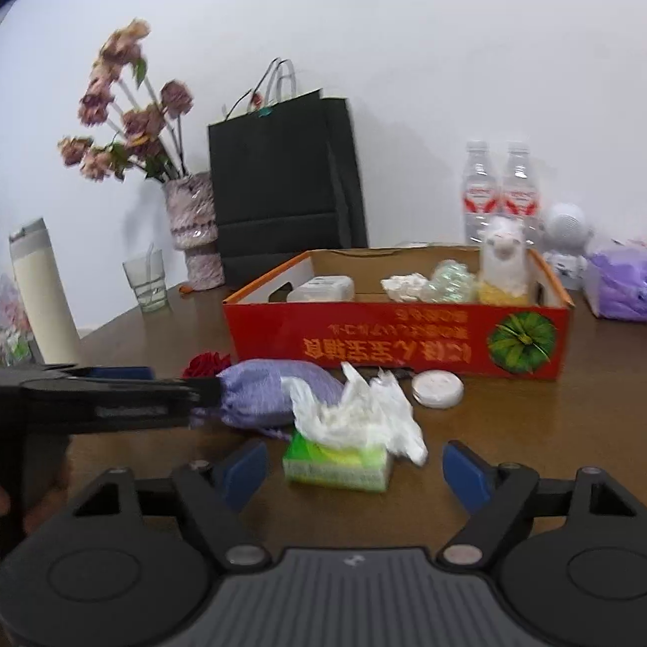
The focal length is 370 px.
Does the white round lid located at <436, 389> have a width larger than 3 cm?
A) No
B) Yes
B)
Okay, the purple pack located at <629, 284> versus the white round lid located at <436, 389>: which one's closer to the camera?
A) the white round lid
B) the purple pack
A)
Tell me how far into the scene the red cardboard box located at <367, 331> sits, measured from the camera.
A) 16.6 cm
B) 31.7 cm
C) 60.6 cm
B)
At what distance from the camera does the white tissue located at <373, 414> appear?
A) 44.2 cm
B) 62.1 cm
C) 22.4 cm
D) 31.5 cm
C)
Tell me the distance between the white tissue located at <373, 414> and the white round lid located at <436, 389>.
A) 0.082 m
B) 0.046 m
A)
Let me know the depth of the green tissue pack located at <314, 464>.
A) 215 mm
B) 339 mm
A)
